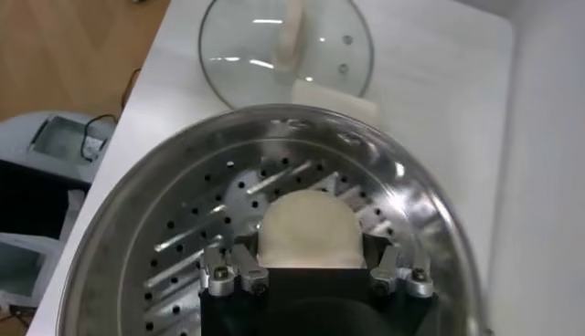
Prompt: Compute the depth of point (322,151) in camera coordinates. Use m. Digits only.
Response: 0.298

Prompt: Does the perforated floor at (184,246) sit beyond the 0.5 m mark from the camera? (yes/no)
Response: No.

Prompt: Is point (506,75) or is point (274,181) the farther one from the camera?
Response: point (506,75)

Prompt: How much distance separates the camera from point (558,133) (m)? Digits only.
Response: 0.429

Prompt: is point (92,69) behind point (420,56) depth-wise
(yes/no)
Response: Yes.

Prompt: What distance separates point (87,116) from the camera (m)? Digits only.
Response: 0.981

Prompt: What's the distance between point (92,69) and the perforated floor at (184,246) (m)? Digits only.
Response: 1.318

